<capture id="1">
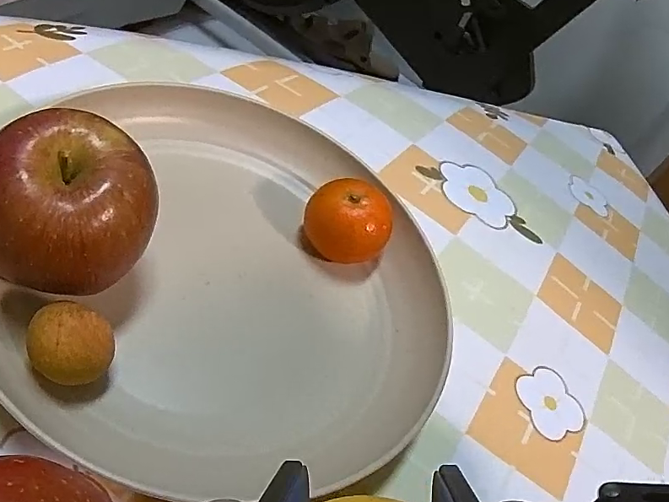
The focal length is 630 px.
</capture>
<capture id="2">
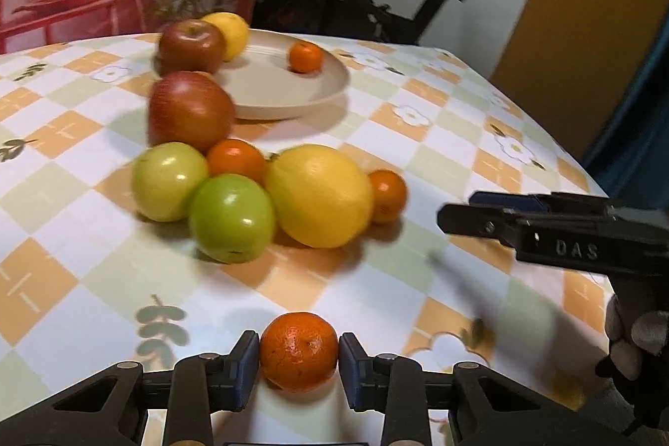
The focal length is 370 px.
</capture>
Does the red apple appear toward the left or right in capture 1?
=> left
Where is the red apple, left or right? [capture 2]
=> left
